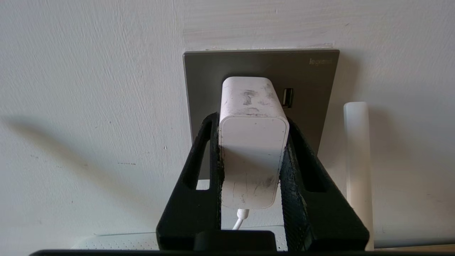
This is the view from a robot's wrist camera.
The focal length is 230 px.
Question: Tell me the distance from the viewpoint to the dark grey square wall socket at (x=261, y=67).
Answer: approx. 0.129 m

Question: Along the viewing direction, how far away is the small white cube-shaped adapter at (x=253, y=142)?
Answer: approx. 0.101 m

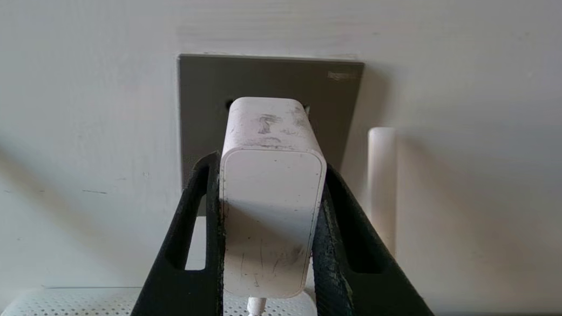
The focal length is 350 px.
Question: Tell me the distance from the viewpoint to the wall socket at (x=211, y=89).
Answer: approx. 0.166 m

Question: Along the viewing direction, how far away is the adapter at (x=271, y=197)?
Answer: approx. 0.101 m

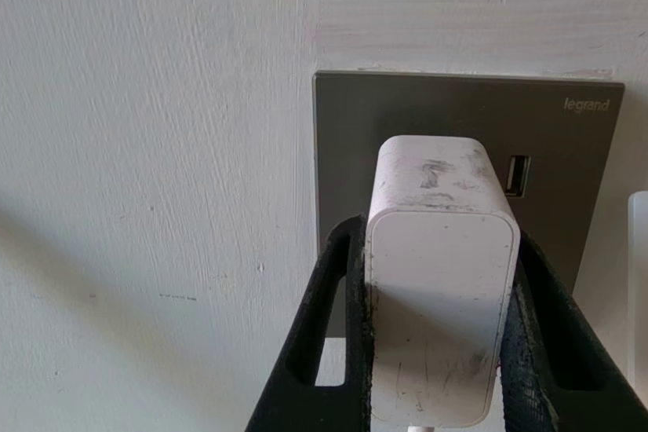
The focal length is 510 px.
Question: Tell me the distance from the viewpoint to the wall socket at (x=573, y=147).
Answer: approx. 0.148 m

Question: Along the viewing direction, how far away is the adapter at (x=442, y=296)?
Answer: approx. 0.103 m

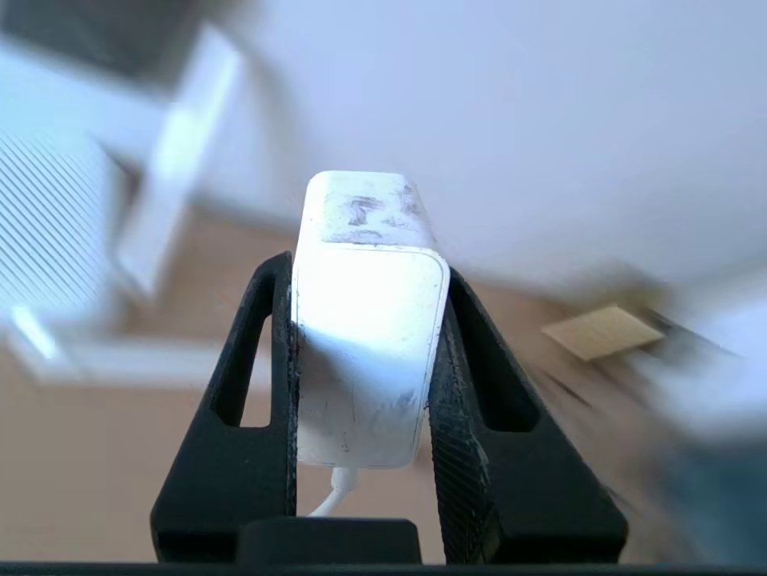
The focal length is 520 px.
Question: Tell me the distance from the viewpoint to the adapter at (x=365, y=320).
Answer: approx. 0.101 m

